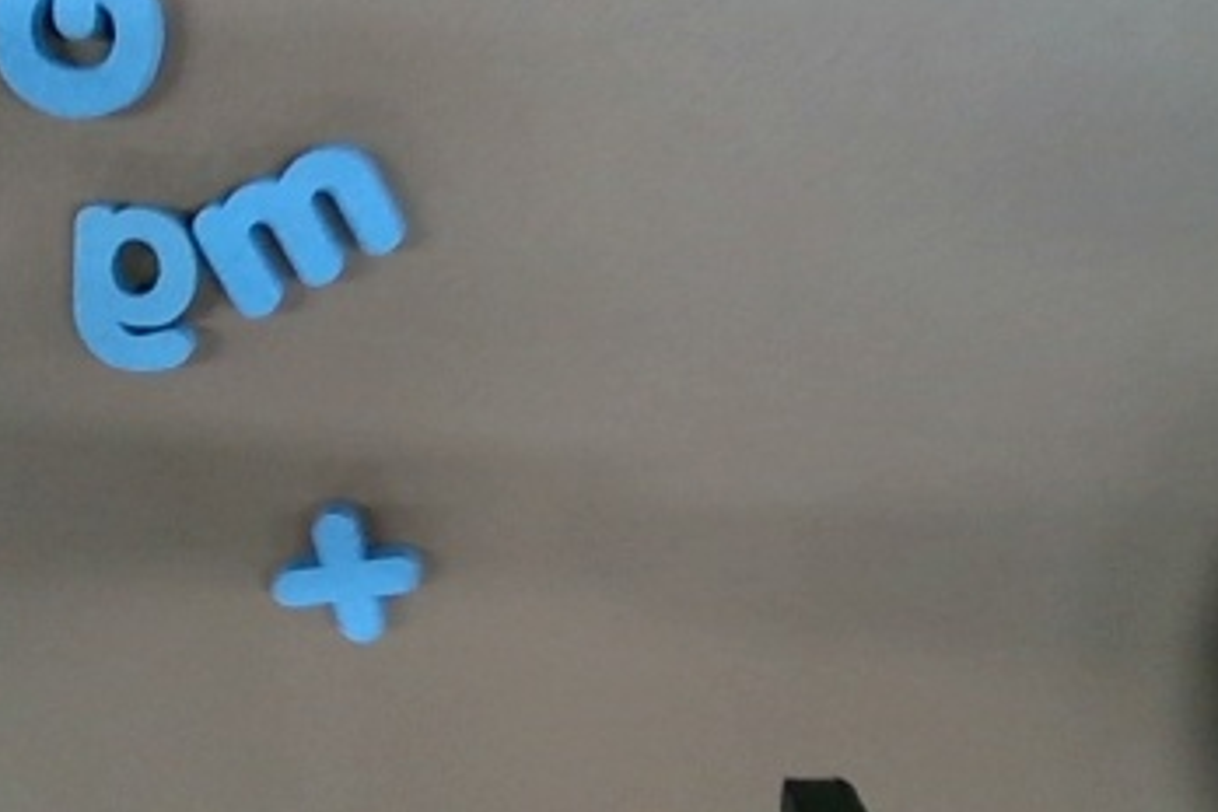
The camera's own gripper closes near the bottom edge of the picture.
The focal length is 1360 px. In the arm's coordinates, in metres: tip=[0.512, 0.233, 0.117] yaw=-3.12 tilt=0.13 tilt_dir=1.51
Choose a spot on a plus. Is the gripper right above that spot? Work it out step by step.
Plus: at (351, 579)
Going straight down, the gripper lands at: (421, 455)
Offset right in the image ~ -0.015 m
Offset up in the image ~ -0.024 m
Image right, in the arm's axes = (cos(yaw), sin(yaw)) = (cos(-3.12), sin(-3.12)) = (-1.000, -0.022)
Image up, in the arm's axes = (-sin(yaw), cos(yaw)) = (0.022, -1.000)
Move = offset right * image right + offset up * image up = -0.015 * (-1.000, -0.022) + (-0.024) * (0.022, -1.000) = (0.014, 0.024) m
Goal = tip + move = (0.512, 0.233) + (0.014, 0.024) = (0.526, 0.257) m
Distance to move = sqrt(0.014**2 + 0.024**2) = 0.028 m
Lined up (within 0.02 m)? 0.028 >= 0.02, so no
